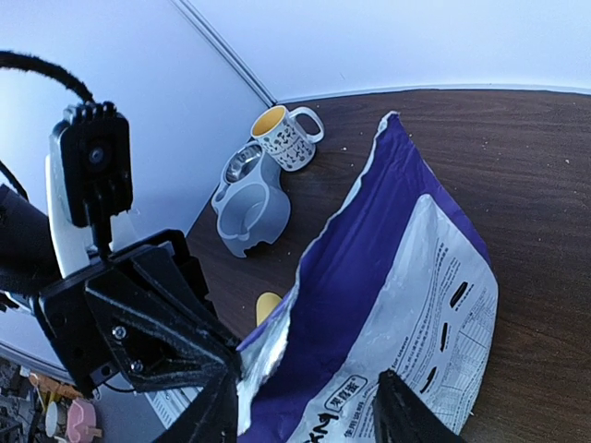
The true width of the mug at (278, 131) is 13 centimeters.
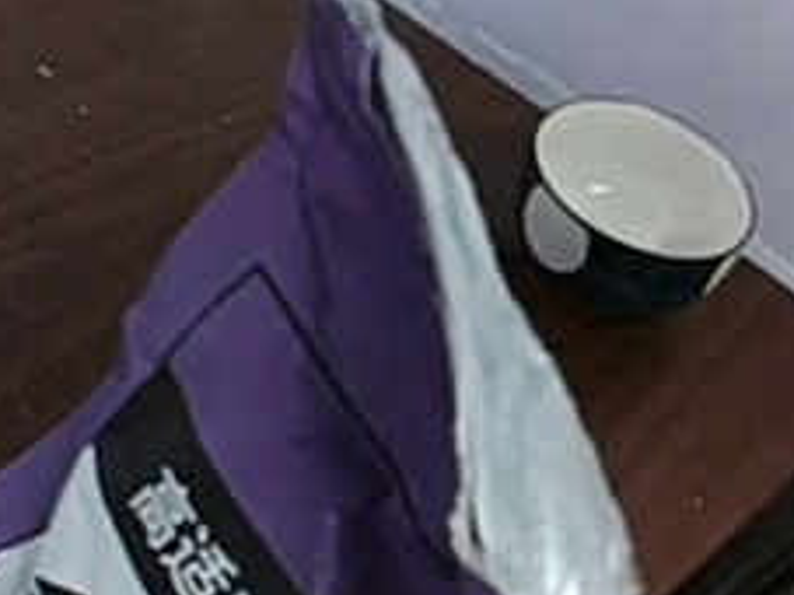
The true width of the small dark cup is 11 centimeters.
